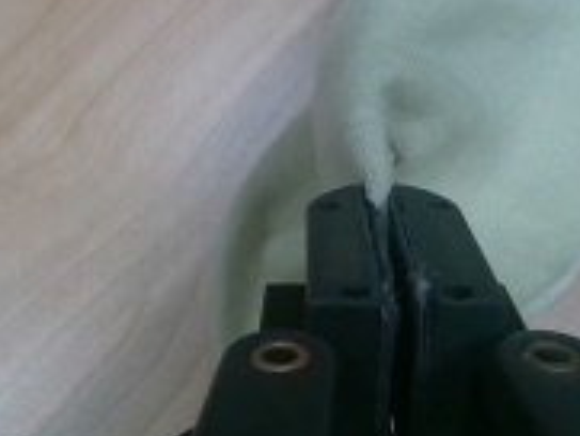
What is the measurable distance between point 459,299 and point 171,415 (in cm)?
10.8

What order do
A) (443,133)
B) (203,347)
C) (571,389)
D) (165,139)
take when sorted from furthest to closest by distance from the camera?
1. (165,139)
2. (203,347)
3. (443,133)
4. (571,389)

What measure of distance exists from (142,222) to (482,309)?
12.7 cm

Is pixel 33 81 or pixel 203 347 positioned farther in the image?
pixel 33 81

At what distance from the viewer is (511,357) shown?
7.0 cm

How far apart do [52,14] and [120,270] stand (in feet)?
0.284

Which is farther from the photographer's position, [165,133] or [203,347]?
[165,133]

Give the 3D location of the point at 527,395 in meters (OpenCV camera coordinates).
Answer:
(0.022, 0.017, 0.065)

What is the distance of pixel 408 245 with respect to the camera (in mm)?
88

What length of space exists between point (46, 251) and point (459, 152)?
11.2 centimetres

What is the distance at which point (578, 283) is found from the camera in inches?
7.23

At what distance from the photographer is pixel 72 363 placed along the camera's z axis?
0.172 meters

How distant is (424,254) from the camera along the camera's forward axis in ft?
0.278

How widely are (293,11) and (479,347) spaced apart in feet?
0.533

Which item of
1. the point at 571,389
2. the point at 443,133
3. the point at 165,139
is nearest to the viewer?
the point at 571,389

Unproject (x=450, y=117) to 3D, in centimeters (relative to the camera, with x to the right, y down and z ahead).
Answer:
(2.9, -1.8, 12.6)

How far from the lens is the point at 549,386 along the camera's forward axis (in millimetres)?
66

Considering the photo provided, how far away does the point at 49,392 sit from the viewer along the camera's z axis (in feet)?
0.553

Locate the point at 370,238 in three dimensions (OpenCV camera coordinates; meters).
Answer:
(0.011, 0.003, 0.092)

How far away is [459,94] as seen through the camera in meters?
0.127

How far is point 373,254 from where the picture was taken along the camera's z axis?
3.45 inches

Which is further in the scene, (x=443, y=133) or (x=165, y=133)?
(x=165, y=133)
